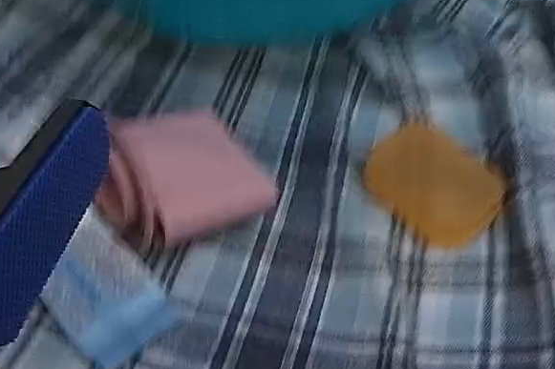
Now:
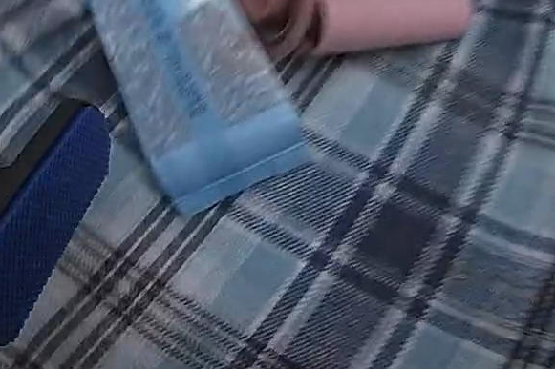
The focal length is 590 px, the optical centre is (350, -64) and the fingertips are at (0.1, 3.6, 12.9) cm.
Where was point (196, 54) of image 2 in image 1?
[84, 262]
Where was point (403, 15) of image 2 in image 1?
[224, 203]
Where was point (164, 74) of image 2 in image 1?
[67, 278]
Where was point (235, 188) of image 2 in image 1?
[137, 346]
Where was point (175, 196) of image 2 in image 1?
[98, 360]
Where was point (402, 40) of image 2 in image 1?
[228, 221]
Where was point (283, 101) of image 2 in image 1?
[152, 284]
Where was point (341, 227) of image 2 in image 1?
[219, 358]
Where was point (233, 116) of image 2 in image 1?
[121, 299]
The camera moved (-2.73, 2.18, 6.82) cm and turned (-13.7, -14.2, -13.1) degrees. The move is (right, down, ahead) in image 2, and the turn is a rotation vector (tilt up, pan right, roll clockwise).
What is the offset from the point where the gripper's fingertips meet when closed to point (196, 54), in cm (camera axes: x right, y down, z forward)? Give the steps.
Match in image 1: (84, 262)
Lens distortion: too large to triangulate
Depth ≈ 15.7 cm
Right of the camera ≈ -4.3 cm
Down from the camera ≈ 3.3 cm
From the fingertips = (right, down, depth) - fingertips = (-4.3, 3.3, 15.7) - (0.1, 3.6, 12.9) = (-4.4, -0.3, 2.8) cm
Would closing now pinch that exact spot? no
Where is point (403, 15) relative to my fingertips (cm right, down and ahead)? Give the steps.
Match in image 1: (224, 203)
Lens distortion: too large to triangulate
Depth ≈ 17.3 cm
Right of the camera = (x - centre x) · depth / focal length = (403 - 350) · 17.3 / 590 = 1.6 cm
Down from the camera = (y - centre y) · depth / focal length = (15 - (-64)) · 17.3 / 590 = 2.3 cm
From the fingertips = (right, down, depth) - fingertips = (1.6, 2.3, 17.3) - (0.1, 3.6, 12.9) = (1.5, -1.3, 4.4) cm
Would closing now pinch that exact spot? no
